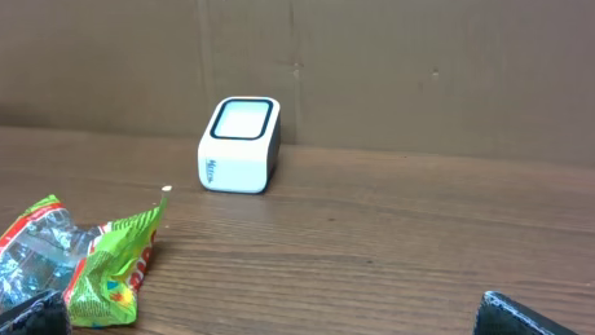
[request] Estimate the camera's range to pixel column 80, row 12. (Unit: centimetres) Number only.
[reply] 66.5
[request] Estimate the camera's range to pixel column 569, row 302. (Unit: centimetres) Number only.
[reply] 35.5
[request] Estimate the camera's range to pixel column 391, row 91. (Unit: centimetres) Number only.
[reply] 59.9
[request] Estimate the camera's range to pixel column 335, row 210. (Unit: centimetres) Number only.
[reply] 48.8
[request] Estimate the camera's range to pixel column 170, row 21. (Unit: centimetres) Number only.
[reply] 63.3
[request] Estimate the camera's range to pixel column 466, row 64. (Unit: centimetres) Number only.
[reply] 55.9
